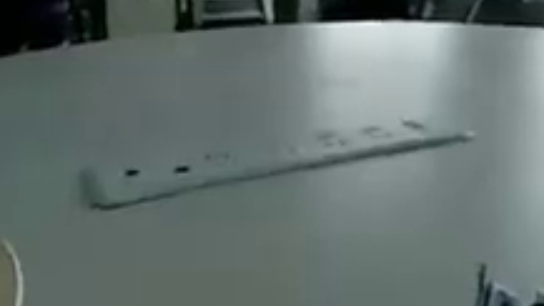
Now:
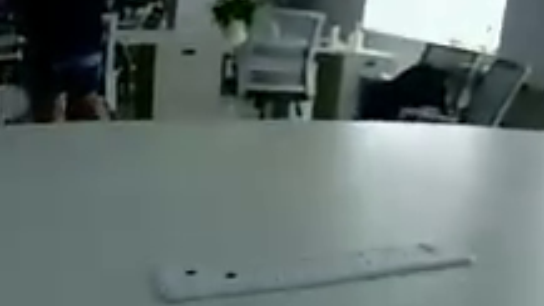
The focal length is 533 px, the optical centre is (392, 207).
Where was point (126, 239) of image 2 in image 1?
[58, 150]
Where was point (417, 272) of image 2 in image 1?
[405, 151]
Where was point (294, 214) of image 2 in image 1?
[254, 105]
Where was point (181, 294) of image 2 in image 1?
[120, 198]
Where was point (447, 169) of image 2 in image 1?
[423, 57]
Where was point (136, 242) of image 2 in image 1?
[69, 151]
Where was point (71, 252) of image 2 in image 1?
out of view
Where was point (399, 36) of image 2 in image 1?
out of view
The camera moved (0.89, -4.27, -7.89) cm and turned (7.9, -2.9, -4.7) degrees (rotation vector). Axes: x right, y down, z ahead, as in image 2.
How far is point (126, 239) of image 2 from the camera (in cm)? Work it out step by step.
Match in image 1: (58, 150)
Lens distortion: too large to triangulate
Estimated depth ~ 43.4 cm
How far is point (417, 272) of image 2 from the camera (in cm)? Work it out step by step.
Match in image 1: (405, 151)
Lens distortion: small
Corrected for the turn = (405, 151) rotated by (-7.9, 2.9, 4.7) degrees = (433, 227)
Shift in y = 227 - 272 = -45 px
Pixels from centre = 227 - 207 = 20 px
Depth = (focal length * move down - pixels from centre * move ahead) / shift = (533 * (-4.27) - 20 * (-7.89)) / (-45) = (-2275.91 - (-157.8)) / (-45) = -2118.11 / (-45) = 47.1 cm
